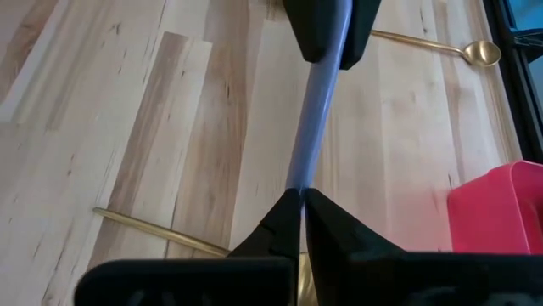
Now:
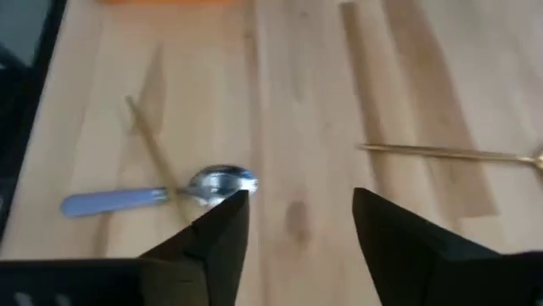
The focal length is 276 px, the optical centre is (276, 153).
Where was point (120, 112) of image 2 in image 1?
out of view
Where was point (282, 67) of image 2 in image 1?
[53, 83]
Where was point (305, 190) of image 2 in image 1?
out of view
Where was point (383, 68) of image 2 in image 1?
[176, 124]
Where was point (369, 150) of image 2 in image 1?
[106, 218]
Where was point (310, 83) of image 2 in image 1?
[78, 114]
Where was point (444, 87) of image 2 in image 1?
[229, 165]
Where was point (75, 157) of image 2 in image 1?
out of view
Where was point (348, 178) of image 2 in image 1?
[60, 249]
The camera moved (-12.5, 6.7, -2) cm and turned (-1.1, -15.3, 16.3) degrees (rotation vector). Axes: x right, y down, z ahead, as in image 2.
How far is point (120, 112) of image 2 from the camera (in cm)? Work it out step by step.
In image 1: out of view, so can't triangulate
Estimated depth ~ 26.6 cm
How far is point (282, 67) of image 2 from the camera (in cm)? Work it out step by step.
In image 1: (53, 83)
Lens distortion: small
Corrected for the turn = (53, 83) rotated by (1.1, 15.3, -16.3) degrees = (145, 135)
Shift in x = 145 - 282 = -137 px
Pixels from centre = 145 - 276 = -131 px
Depth = (focal length * move right - pixels from centre * move ahead) / shift = (276 * (-12.5) - (-131) * (-2)) / (-137) = (-3450 - 262) / (-137) = -3712 / (-137) = 27.1 cm
